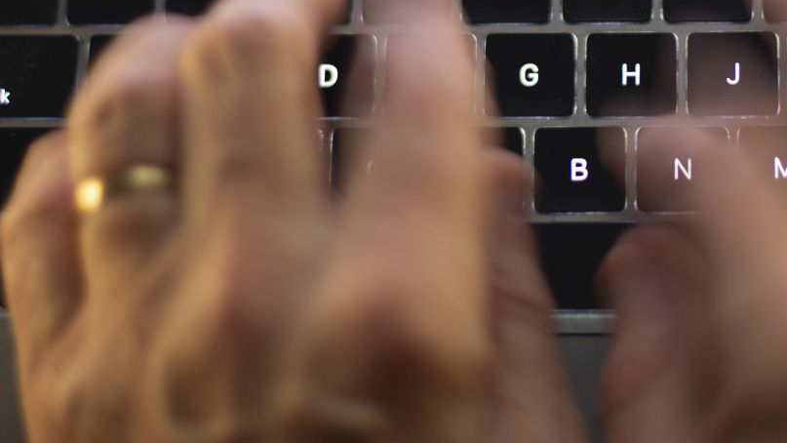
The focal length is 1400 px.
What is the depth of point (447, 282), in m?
0.212
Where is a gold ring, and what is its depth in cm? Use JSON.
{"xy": [122, 186], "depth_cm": 23.1}
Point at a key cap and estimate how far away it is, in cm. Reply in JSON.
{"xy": [631, 74], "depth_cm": 27.0}
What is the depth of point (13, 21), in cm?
27.3
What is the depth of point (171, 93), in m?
0.236
